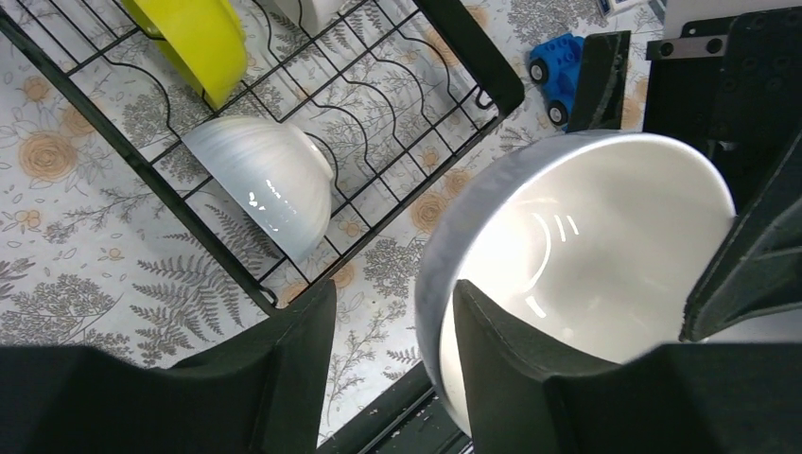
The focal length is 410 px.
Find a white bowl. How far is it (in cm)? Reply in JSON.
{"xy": [260, 156], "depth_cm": 24.8}
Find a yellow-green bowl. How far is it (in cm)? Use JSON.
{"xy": [193, 27], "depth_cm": 25.5}
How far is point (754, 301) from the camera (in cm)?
14.5
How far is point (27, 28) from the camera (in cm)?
32.8
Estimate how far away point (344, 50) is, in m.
0.39
